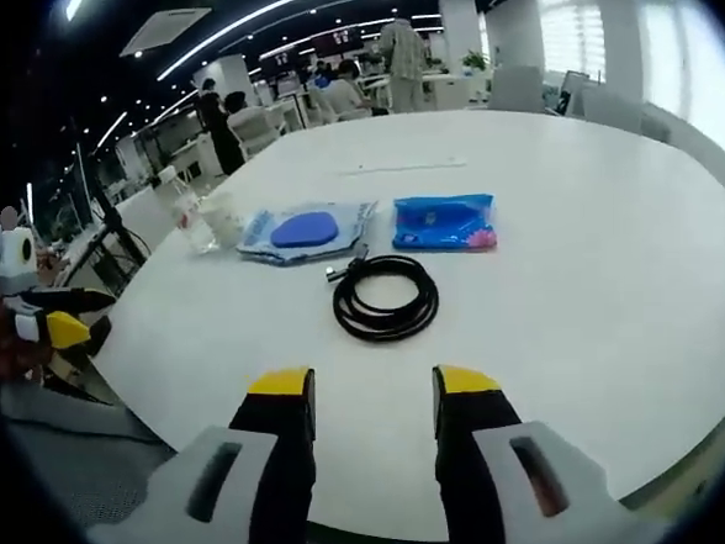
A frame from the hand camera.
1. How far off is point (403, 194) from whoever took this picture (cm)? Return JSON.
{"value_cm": 42.3}
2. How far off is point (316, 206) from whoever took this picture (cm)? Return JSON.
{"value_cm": 42.7}
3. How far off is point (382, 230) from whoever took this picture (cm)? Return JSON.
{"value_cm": 36.2}
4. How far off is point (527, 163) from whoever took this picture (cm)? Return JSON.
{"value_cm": 43.8}
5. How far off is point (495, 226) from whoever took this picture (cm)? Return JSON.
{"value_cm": 31.8}
